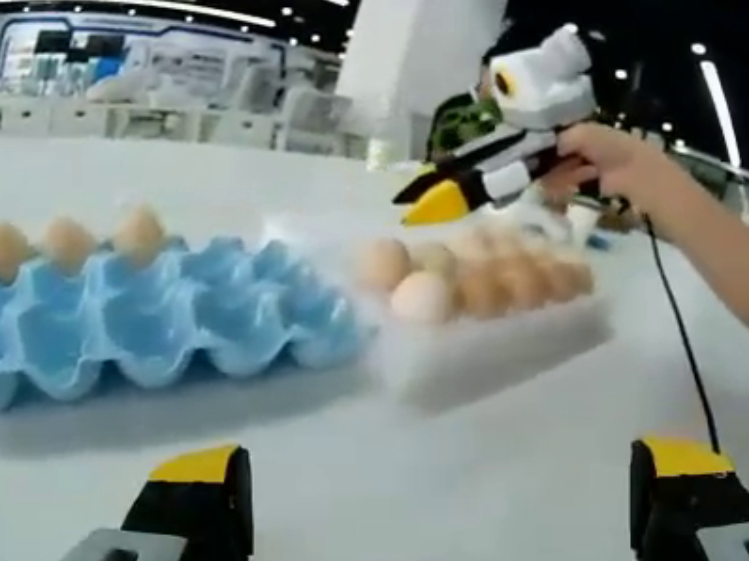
**Report the point-to-point distance between the smooth tan egg at <422, 300> and the blue egg tray at <228, 307>.**
110 millimeters

**From this vantage point, how far off is the blue egg tray at <228, 307>?**
192 millimeters

**Judging by the image, how wide do you think the smooth tan egg at <422, 300> is?**
36 millimeters

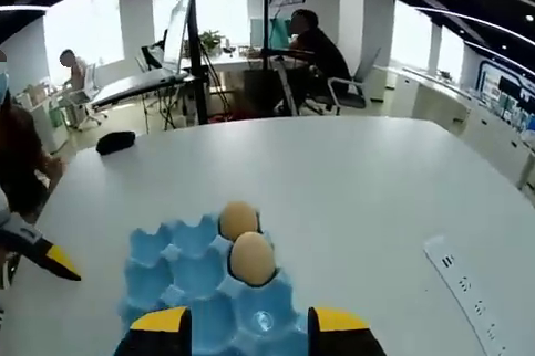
**From this vantage point, how far off is the light brown egg at <253, 267>?**
185 millimeters

**Judging by the image, how wide do you think the light brown egg at <253, 267> is?**
37 millimeters

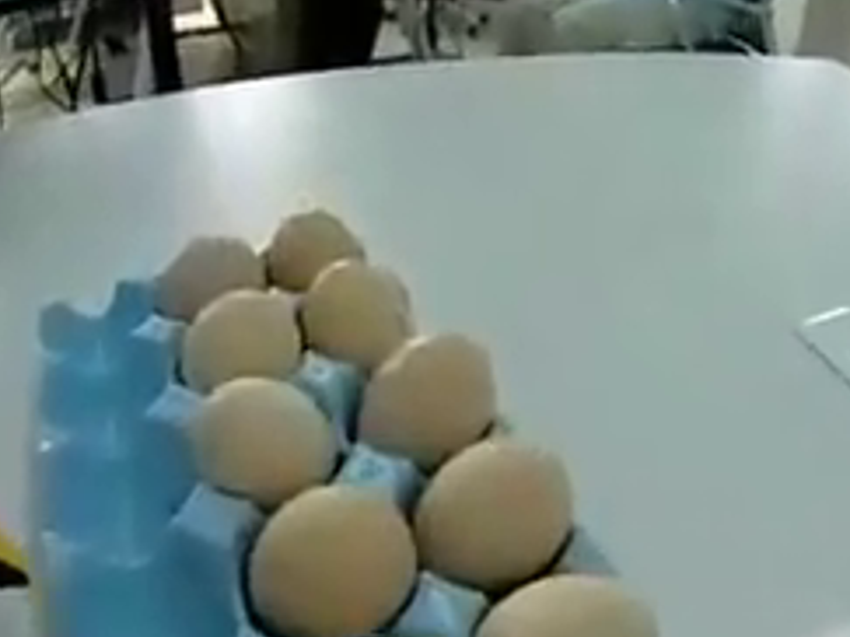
**From this vantage point, how far off is the blue egg tray at <141, 551>?**
201 millimeters

**Judging by the image, how wide do you think the tan egg at <428, 397> is?**
39 millimeters

